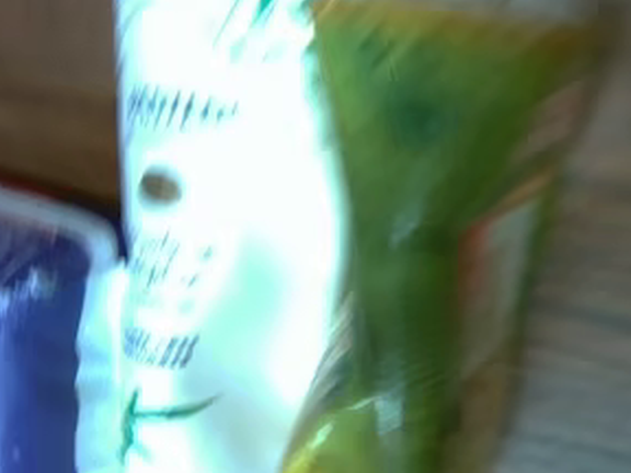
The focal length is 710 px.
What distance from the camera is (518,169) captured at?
0.11 metres

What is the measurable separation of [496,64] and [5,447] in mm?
138

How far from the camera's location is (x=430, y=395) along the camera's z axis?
11.6 cm

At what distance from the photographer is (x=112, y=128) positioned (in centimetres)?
20.4

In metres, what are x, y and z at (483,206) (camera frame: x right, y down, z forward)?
(0.026, -0.005, 0.107)

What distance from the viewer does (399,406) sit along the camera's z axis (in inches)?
4.62

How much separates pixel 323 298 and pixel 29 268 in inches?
2.47

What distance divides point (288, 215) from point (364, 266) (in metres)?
0.04

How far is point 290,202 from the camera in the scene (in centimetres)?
15.0

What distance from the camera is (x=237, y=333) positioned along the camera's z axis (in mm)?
157

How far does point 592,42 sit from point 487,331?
2.53 inches

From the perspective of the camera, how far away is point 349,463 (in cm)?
12.6

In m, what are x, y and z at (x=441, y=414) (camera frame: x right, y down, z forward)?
(0.022, 0.030, 0.118)

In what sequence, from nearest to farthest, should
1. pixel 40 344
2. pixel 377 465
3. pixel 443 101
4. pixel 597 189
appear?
pixel 443 101
pixel 377 465
pixel 597 189
pixel 40 344

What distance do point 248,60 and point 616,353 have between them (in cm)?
10.2

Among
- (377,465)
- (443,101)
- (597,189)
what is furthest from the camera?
(597,189)

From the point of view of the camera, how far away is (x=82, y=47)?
0.664 feet

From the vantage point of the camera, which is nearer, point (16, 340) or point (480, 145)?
point (480, 145)

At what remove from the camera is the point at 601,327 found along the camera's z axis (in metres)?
0.15

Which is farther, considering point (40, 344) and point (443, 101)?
point (40, 344)

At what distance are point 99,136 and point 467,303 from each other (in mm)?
129

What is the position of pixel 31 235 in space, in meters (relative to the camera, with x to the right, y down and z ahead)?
(-0.063, 0.000, 0.177)
